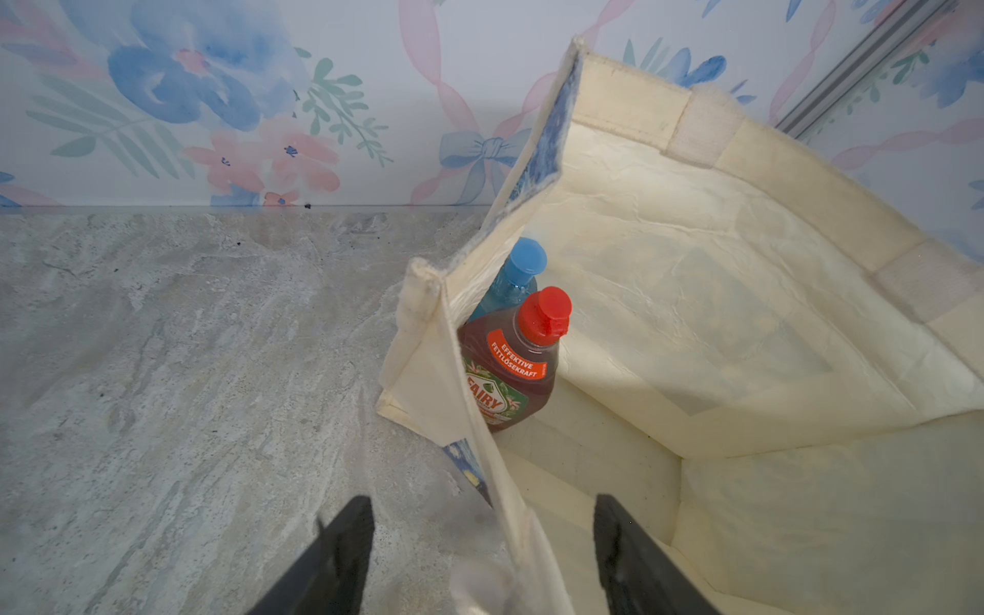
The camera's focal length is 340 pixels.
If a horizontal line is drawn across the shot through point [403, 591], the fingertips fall above it.
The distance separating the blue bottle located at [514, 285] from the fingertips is 0.192m.
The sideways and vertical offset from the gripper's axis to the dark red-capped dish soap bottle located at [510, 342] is 0.017m to the right and 0.029m down.
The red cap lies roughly 0.120m from the fingertips.
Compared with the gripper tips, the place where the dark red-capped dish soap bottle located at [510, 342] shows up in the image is higher.
